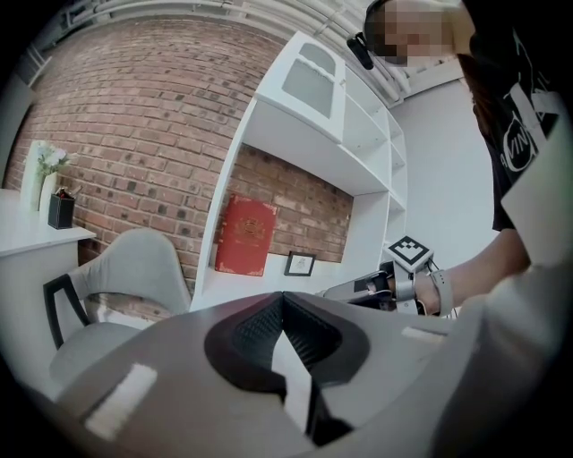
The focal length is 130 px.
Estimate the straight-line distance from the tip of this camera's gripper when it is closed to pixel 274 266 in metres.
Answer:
0.490

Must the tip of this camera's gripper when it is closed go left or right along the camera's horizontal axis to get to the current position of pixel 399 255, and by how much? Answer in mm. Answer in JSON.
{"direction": "right", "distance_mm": 171}

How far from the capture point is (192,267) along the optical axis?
0.499 metres

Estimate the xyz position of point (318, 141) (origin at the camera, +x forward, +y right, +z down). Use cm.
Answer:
(40.9, 11.5, -29.2)

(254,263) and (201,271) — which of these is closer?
(201,271)

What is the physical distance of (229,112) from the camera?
1.682ft

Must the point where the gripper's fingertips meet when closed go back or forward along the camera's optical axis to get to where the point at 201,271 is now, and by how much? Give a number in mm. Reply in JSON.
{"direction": "forward", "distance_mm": 147}

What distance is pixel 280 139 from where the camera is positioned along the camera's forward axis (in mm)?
444

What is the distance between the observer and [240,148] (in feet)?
1.823

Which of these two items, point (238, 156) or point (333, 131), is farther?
point (238, 156)

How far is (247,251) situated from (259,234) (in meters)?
0.074

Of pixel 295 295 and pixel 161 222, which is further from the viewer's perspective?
pixel 161 222

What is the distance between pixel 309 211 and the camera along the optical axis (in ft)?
2.446

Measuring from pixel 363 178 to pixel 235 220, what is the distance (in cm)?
58.0

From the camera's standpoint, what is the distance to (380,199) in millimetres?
621

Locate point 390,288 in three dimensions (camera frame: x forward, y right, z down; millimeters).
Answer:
(167, 165, 95)

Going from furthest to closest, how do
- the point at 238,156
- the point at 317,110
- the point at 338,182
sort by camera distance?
the point at 338,182 > the point at 238,156 > the point at 317,110

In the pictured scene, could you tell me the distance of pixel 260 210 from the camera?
0.481 m

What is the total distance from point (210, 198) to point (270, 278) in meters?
0.413

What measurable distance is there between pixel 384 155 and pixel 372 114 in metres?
0.408

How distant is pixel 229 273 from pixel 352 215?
73.7cm

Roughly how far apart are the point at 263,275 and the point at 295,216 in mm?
339

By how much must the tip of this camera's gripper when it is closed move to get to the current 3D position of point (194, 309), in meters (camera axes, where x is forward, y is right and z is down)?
(0.096, -0.179, 0.105)

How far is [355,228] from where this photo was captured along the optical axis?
73.3 cm

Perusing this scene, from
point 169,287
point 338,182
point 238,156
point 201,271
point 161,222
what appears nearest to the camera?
point 201,271

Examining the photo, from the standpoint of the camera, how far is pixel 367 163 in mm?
709

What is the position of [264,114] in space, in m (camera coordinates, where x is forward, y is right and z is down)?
(0.331, -0.059, -0.335)
